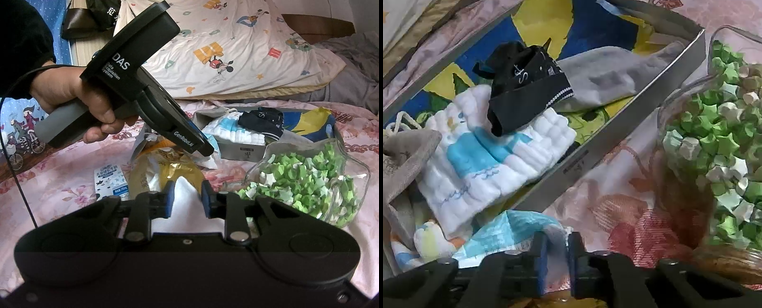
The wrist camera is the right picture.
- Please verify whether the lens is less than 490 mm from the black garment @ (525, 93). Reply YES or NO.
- YES
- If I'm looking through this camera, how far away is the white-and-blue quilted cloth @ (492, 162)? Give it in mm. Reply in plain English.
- It's roughly 218 mm from the lens.
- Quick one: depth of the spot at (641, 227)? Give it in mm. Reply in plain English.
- 206 mm from the camera.
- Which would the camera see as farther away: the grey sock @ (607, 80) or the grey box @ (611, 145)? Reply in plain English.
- The farther one is the grey sock.
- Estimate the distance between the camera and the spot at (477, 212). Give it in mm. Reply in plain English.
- The camera is 206 mm from the spot at (477, 212).
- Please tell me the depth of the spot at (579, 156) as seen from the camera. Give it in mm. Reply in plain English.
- Maybe 223 mm.
